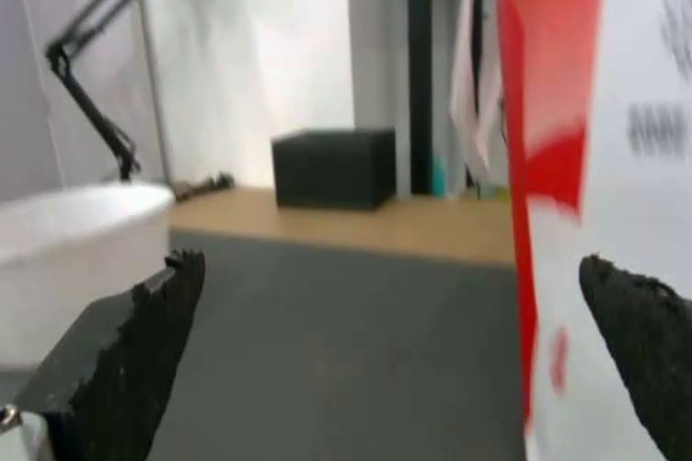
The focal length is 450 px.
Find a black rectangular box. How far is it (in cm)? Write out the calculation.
Location: (326, 168)
Endpoints: (274, 169), (395, 169)
Span in the image = 395 - 274 = 121 px
Real span ≈ 22.2 cm
Distance = focal length · real span / span in the image = 450 · 22.2 / 121 = 82.6 cm
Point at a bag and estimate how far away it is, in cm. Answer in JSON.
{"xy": [648, 47], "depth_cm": 17.5}
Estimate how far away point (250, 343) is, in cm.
44.1
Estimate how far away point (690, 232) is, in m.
0.178
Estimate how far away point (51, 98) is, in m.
1.218
